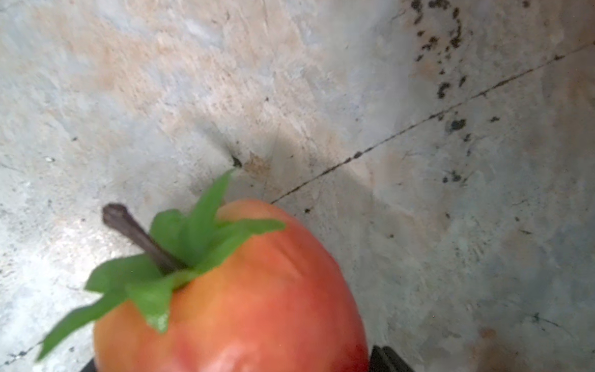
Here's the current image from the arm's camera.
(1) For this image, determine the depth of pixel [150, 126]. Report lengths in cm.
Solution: 9.7 cm.
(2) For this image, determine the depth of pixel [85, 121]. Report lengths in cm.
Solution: 9.3 cm.
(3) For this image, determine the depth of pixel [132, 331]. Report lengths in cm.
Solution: 6.5 cm.
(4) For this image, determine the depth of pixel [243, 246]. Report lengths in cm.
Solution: 7.1 cm.
